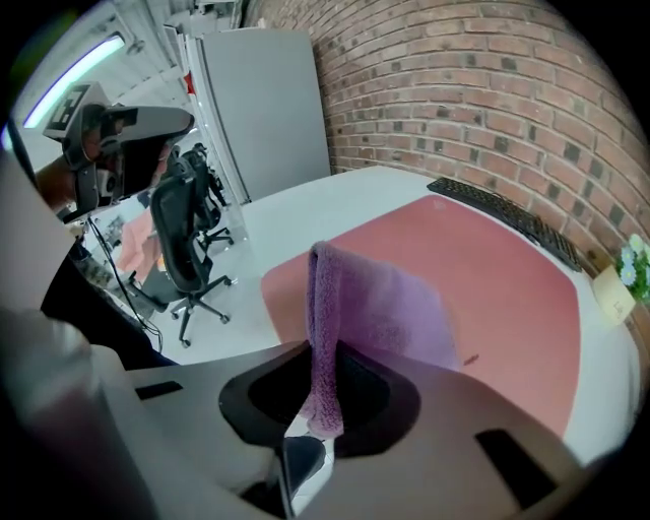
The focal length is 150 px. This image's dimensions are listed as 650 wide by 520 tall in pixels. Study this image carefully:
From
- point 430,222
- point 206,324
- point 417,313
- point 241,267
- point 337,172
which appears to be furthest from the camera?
point 241,267

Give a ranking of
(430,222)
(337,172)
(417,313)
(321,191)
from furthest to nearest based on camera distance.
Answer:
1. (337,172)
2. (321,191)
3. (430,222)
4. (417,313)

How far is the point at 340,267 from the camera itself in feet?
0.35

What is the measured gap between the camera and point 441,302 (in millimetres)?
137

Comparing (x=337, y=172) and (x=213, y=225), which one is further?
(x=213, y=225)

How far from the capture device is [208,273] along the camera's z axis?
35.19 inches

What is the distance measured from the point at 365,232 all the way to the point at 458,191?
31.2 cm

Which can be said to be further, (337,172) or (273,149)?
(337,172)

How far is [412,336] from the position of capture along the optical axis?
121mm

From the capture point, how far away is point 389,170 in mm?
530

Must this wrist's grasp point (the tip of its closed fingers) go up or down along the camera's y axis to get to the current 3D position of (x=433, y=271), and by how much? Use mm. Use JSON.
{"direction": "up", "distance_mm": 46}

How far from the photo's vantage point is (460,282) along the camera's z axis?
149 millimetres

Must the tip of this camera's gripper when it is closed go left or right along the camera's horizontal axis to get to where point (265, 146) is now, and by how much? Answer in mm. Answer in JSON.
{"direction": "left", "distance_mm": 265}

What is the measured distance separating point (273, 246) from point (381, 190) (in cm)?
31.4

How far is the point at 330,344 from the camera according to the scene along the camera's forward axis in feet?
0.31

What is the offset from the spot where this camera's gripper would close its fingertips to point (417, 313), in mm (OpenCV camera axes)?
(93, -9, 20)

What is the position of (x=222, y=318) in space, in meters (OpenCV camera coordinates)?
(-0.747, 0.384, 0.960)

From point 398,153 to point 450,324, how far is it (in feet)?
2.11

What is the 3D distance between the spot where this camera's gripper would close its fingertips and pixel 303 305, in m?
0.06

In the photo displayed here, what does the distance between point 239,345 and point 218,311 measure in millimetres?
392

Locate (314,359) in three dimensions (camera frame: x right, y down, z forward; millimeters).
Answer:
(-8, 63, 94)

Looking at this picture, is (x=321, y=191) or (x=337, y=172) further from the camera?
(x=337, y=172)

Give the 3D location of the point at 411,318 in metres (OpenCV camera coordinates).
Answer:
(0.079, 0.048, 0.125)

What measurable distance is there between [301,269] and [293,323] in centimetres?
7.5

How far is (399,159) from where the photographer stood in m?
0.51

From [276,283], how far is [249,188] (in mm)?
662

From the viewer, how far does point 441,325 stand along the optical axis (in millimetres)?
125
